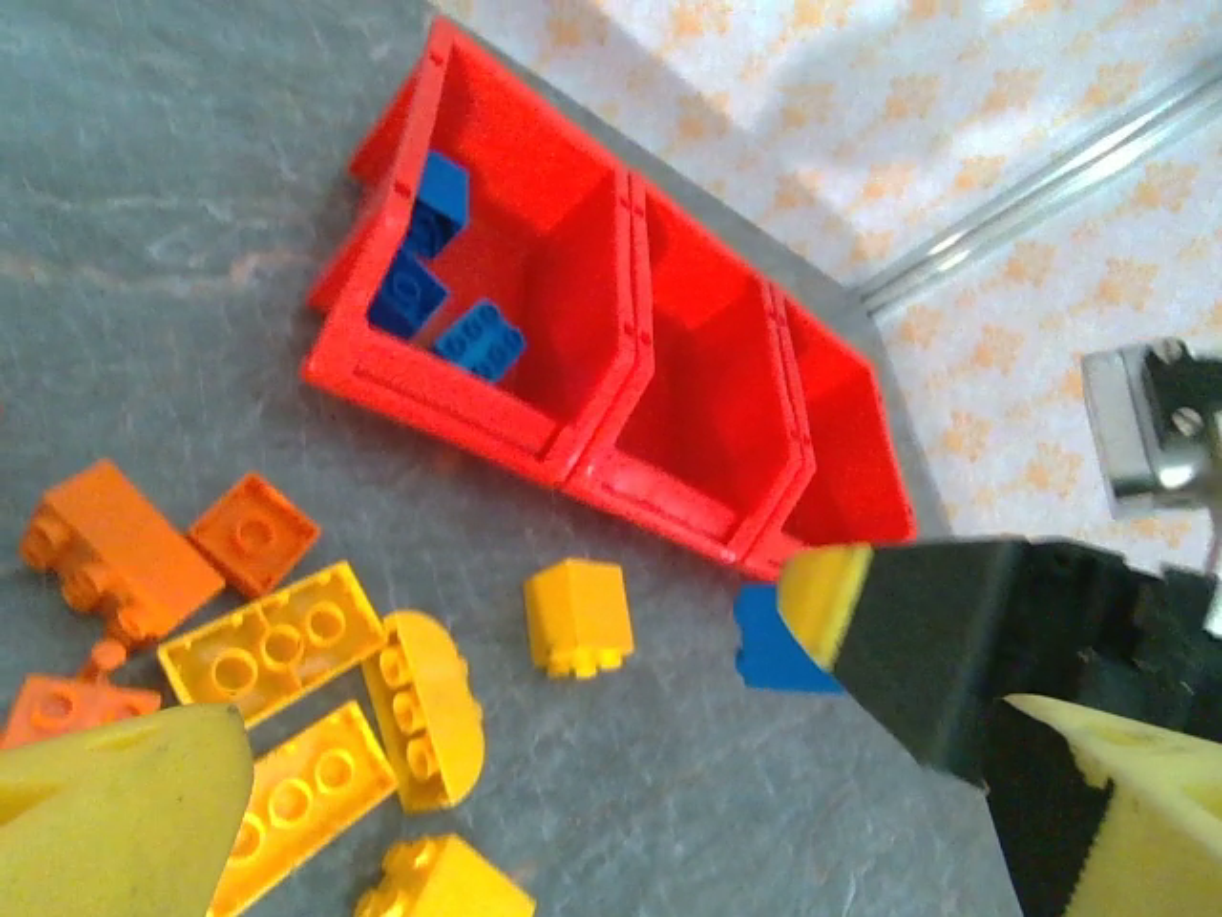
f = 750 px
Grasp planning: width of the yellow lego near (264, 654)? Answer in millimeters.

32 mm

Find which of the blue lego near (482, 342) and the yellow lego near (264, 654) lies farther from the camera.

the blue lego

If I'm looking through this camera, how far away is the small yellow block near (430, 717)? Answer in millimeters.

243 mm

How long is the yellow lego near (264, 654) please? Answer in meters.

0.064 m

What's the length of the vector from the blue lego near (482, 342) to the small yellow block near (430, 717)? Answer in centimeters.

17.4 cm

